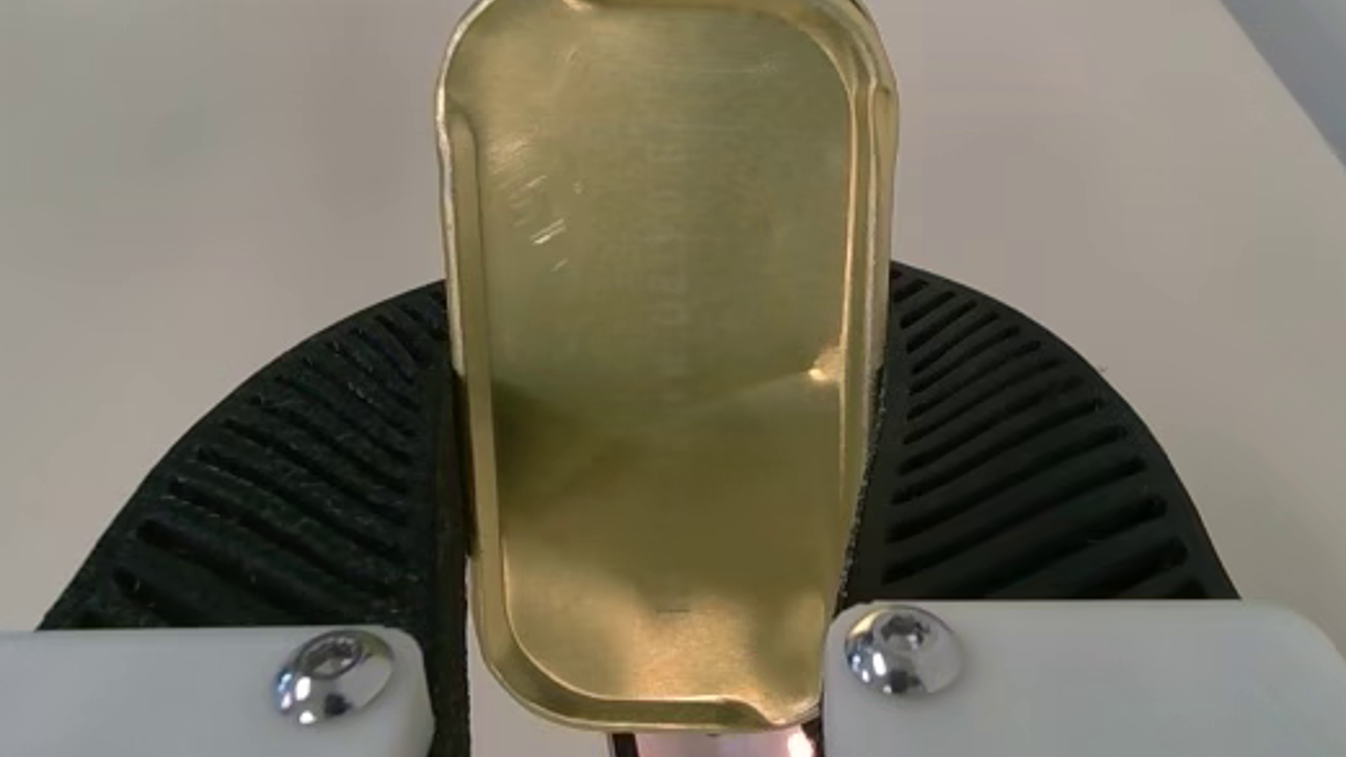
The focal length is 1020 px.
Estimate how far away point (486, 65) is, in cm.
9.9
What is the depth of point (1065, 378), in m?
0.10
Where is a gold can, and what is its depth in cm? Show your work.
Location: (667, 125)
Endpoints: (453, 342), (882, 342)
Size in pixels = 882 - 453 = 429 px
Real size ≈ 4.3 cm
Depth = focal length * real size / size in pixels = 1020 * 4.3 / 429 = 10.2 cm
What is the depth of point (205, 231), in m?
0.30
